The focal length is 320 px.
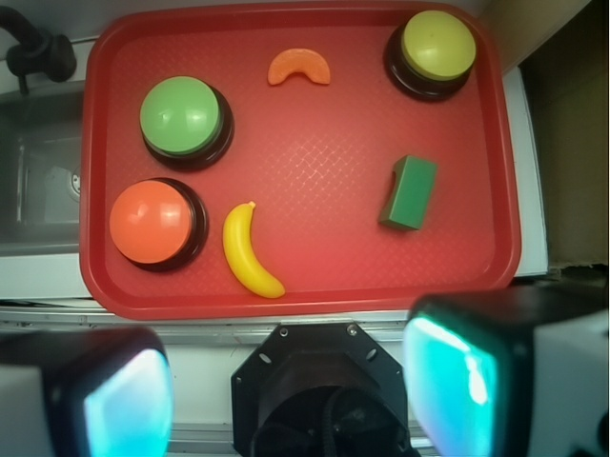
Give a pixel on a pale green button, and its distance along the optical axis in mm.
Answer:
(182, 116), 264 mm

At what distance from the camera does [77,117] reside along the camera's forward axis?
309mm

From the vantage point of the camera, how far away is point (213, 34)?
0.304 meters

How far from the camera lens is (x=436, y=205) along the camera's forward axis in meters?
0.295

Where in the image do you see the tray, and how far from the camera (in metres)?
(314, 162), 0.296 metres

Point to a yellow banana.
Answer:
[251,251]

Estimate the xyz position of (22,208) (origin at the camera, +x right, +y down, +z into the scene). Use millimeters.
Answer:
(-276, -25, 304)

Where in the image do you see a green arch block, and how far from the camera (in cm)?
(409, 193), 27.5 cm

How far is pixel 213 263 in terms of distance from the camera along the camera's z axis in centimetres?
28.7

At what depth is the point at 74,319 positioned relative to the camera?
0.967 feet

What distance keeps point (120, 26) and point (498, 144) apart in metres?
0.386

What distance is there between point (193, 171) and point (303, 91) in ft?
0.428

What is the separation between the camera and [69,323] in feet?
0.967

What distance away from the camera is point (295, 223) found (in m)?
0.291

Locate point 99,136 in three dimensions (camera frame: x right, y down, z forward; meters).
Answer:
(-0.182, -0.092, 0.291)

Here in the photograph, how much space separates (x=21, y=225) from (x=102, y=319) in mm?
132

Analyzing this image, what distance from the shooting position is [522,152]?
307 mm

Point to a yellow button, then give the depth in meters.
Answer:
(436,46), 0.278 meters

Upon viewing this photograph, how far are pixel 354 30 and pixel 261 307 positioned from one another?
0.286 m
